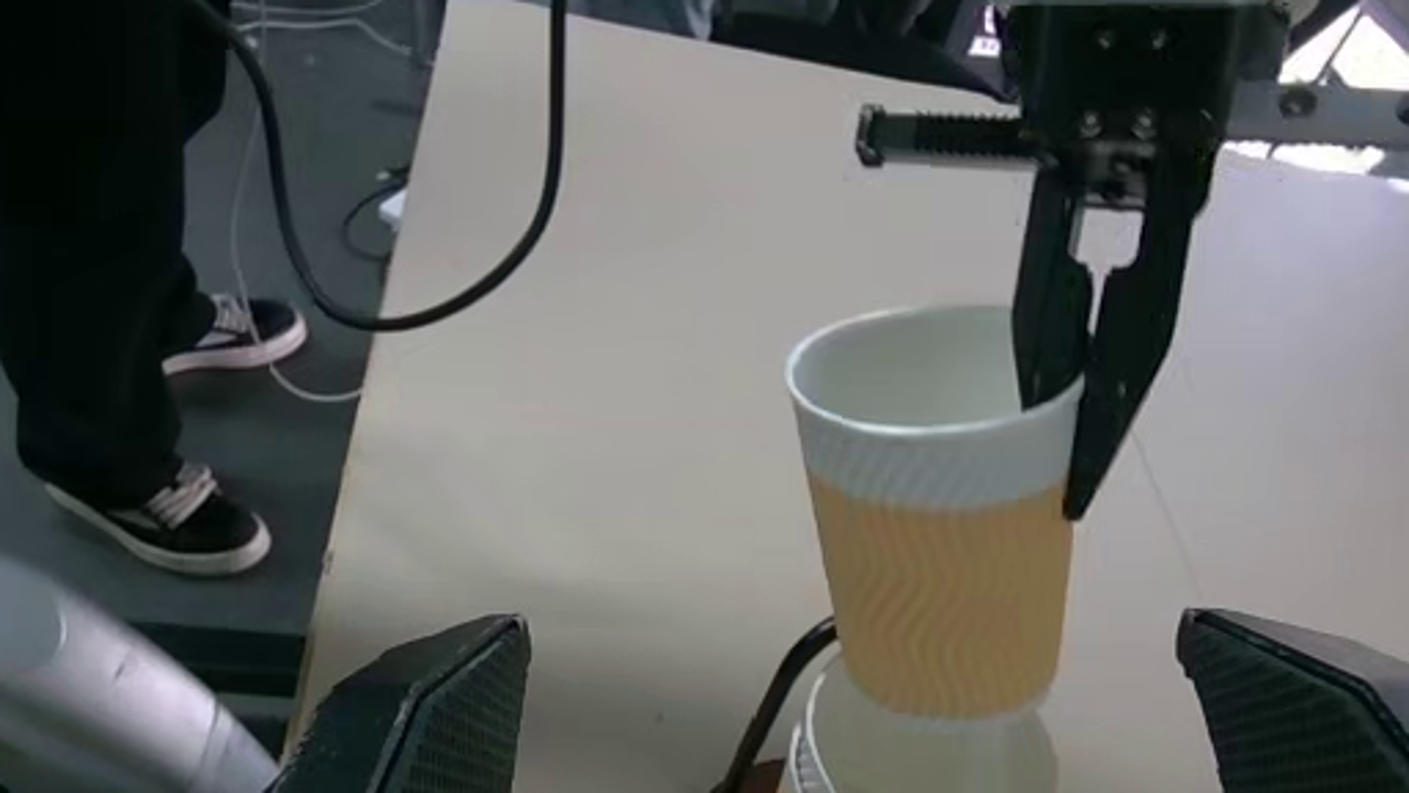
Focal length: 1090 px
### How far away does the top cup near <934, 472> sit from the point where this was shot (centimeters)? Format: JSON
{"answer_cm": 21.9}

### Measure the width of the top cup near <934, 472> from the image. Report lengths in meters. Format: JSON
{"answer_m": 0.053}

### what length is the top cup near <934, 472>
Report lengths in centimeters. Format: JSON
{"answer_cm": 9.8}

